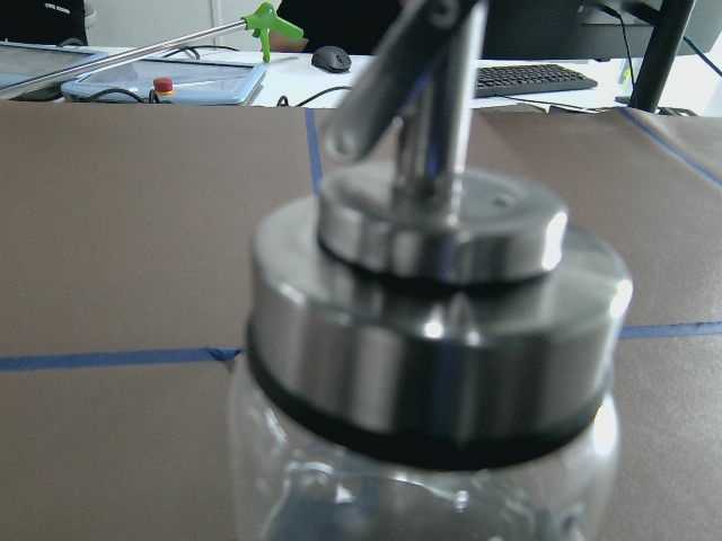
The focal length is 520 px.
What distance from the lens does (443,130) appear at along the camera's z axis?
7.45 inches

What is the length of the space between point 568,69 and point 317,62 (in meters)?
0.569

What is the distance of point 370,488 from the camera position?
20.3 cm

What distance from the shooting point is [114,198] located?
1.343 feet

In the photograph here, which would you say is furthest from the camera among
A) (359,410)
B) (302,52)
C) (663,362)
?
(302,52)

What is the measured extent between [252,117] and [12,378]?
0.391 m

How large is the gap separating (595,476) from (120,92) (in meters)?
0.833

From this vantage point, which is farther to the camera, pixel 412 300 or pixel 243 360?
pixel 243 360

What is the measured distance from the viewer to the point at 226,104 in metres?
0.827

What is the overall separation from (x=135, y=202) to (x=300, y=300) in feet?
0.887

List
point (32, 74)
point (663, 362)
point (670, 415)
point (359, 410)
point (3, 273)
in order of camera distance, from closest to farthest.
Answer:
point (359, 410) → point (670, 415) → point (663, 362) → point (3, 273) → point (32, 74)

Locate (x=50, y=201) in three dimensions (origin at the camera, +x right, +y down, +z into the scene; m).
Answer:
(-0.240, -0.052, 0.401)

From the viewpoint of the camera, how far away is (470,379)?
0.591ft

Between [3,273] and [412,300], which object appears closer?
[412,300]

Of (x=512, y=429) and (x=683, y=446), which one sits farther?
(x=683, y=446)

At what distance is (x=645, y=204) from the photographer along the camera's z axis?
467mm

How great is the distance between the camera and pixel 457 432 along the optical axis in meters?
0.182

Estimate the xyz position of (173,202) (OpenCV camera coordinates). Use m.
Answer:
(-0.150, -0.053, 0.413)

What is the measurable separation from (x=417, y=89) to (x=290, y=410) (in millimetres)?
124

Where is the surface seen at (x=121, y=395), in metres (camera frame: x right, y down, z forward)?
(-0.118, 0.062, 0.255)

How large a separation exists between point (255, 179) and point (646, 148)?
43.7 centimetres

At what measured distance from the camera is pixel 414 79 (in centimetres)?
17.0

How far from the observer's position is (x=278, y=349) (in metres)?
0.204
